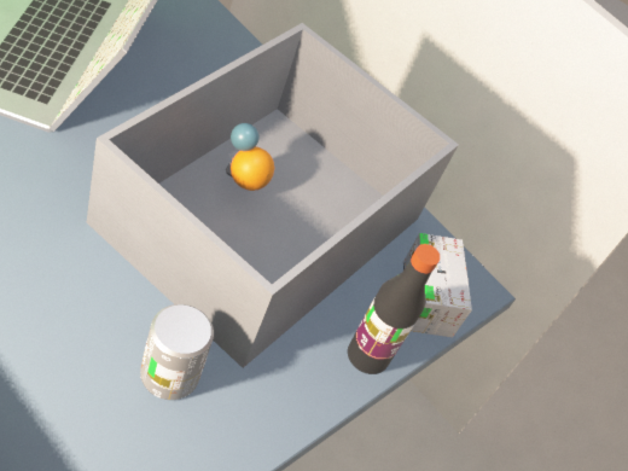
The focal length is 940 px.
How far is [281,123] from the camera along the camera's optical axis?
1504 millimetres

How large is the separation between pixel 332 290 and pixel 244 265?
249mm

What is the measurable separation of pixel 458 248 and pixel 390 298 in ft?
0.751

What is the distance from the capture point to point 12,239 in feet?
4.076

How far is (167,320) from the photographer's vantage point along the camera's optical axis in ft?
3.606

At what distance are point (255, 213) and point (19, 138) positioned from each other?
0.354m

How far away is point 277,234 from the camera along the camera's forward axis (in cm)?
136.1

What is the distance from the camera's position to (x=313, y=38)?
139.1 cm

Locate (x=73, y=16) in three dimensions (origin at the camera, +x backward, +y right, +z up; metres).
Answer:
(-1.516, -0.388, 0.353)

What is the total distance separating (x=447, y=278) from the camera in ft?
4.272

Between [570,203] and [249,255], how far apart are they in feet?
2.177

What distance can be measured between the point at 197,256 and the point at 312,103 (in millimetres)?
413

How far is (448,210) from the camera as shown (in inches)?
75.97

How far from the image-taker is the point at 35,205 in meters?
1.285

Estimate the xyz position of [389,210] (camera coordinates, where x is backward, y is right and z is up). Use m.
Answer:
(-1.266, 0.101, 0.033)

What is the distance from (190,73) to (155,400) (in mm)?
594

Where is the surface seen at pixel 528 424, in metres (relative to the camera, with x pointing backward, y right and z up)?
(-2.276, 0.515, -0.454)

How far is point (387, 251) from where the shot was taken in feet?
4.594
